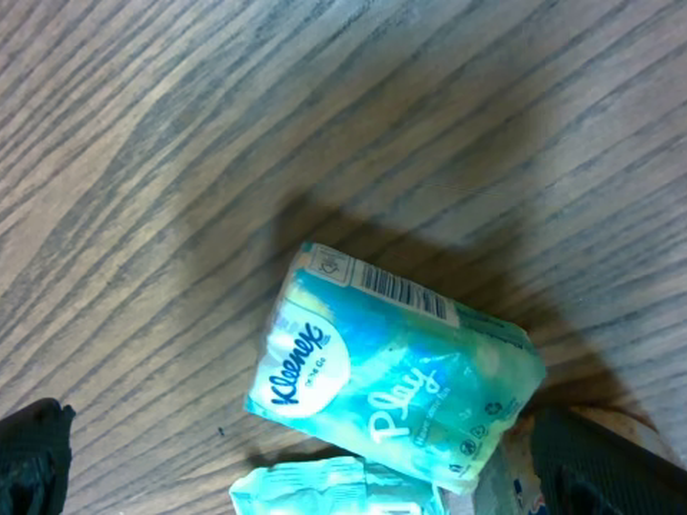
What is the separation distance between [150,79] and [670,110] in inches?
5.51

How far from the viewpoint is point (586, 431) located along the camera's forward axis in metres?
0.082

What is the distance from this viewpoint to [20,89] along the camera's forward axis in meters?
0.135

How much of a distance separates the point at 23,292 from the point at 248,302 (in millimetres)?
87

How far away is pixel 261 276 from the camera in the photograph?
0.152m

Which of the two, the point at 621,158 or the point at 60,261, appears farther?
the point at 60,261

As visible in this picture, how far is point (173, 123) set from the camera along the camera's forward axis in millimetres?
135

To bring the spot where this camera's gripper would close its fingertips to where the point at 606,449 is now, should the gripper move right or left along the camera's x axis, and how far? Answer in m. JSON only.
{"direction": "right", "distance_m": 0.048}

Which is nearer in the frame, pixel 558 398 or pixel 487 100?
pixel 487 100

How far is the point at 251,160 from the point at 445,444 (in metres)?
0.101

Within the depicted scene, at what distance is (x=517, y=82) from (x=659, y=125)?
3.8 centimetres

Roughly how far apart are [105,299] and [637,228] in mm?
172

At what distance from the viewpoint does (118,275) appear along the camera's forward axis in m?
0.157

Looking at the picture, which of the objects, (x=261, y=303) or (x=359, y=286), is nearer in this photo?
(x=359, y=286)

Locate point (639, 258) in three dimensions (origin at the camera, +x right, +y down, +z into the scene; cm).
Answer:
(8.5, 0.0, 13.8)

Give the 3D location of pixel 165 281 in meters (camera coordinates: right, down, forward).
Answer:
(-0.062, 0.008, 0.156)

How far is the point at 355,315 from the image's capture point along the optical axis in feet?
0.410

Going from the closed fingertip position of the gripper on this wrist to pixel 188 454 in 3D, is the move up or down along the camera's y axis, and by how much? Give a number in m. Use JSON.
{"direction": "down", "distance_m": 0.047}

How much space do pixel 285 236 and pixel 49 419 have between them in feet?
0.266

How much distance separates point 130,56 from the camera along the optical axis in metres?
0.128

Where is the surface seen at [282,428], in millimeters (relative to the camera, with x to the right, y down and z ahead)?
(-24, 65, 177)

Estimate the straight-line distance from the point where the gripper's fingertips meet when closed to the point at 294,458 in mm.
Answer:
99

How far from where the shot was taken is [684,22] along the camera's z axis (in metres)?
0.115

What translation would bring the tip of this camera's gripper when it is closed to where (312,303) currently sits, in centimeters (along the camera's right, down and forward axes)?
(-0.2, -2.2, 3.1)

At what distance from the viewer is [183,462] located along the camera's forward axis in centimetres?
18.9
